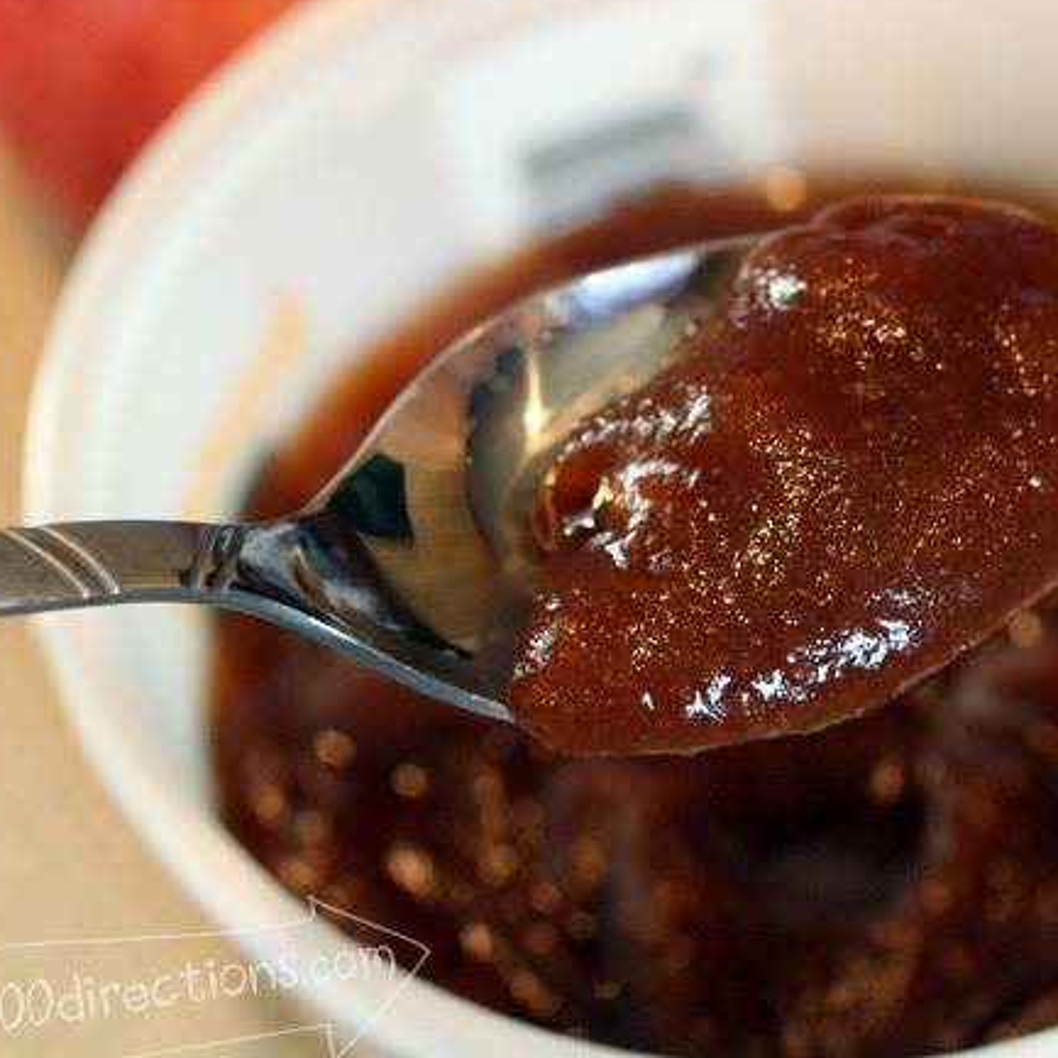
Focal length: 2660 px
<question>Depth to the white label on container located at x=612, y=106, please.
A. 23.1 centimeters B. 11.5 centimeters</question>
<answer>A</answer>
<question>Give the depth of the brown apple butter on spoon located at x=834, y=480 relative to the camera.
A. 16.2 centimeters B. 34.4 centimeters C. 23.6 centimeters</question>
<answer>A</answer>
